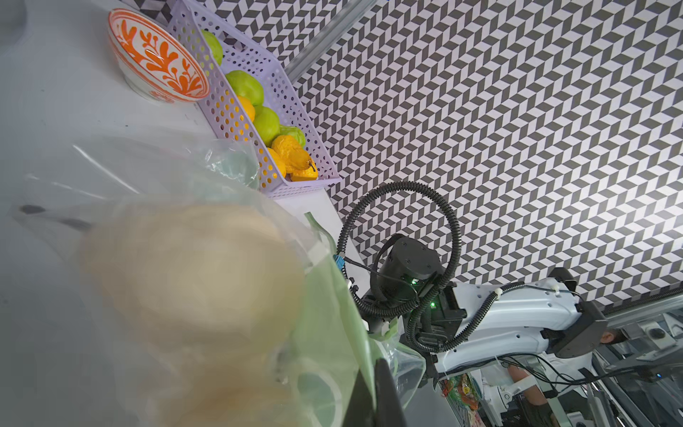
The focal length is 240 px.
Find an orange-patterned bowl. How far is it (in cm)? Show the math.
Pixel: (159, 59)
Endpoints: (128, 83), (173, 38)
Apparent span = √((173 - 128)² + (83 - 38)²) = 64 px
Physical span ≈ 9.4 cm
Depth = focal length × physical span / apparent span = 240 × 9.4 / 64 = 35.2 cm
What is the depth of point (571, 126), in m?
0.576
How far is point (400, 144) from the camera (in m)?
0.703
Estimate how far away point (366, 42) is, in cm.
68.0
